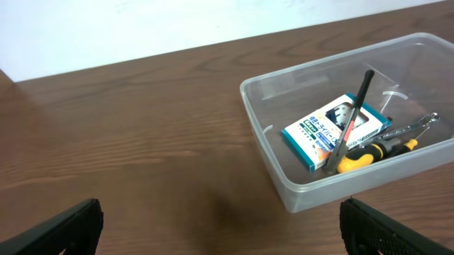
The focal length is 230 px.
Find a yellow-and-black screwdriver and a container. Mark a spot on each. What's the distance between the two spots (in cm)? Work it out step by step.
Yellow-and-black screwdriver: at (362, 156), depth ≈ 31.0 cm
Container: at (410, 60), depth ≈ 38.0 cm
Difference across the image ≈ 19.5 cm
Depth difference = 38.0 - 31.0 = 7.0 cm
Straight-line distance = sqrt(difference across the image^2 + depth difference^2) = sqrt(19.5^2 + 7.0^2) = 20.7 cm
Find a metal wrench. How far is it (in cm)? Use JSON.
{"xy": [430, 117], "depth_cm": 35.8}
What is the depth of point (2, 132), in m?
0.499
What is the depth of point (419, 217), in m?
0.278
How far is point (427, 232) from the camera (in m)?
0.267
